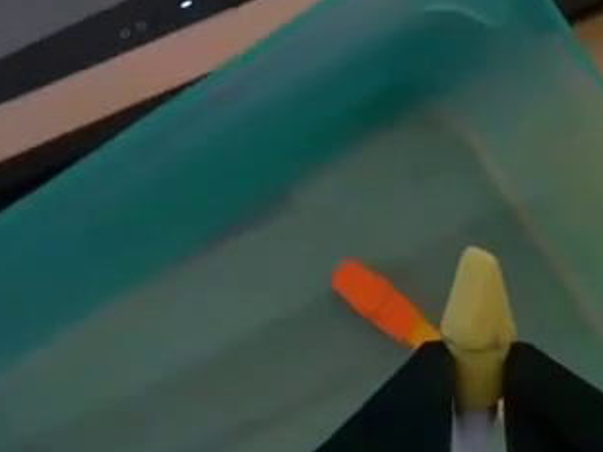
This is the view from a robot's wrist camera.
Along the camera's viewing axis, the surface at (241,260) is 0.16 meters out.
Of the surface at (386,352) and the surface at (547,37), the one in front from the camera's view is the surface at (547,37).
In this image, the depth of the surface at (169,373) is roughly 0.16 meters.
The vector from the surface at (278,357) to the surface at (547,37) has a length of 0.10 meters.
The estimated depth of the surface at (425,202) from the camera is 0.16 meters.
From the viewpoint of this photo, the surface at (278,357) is 0.16 meters away.
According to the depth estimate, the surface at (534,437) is 0.08 meters from the camera.
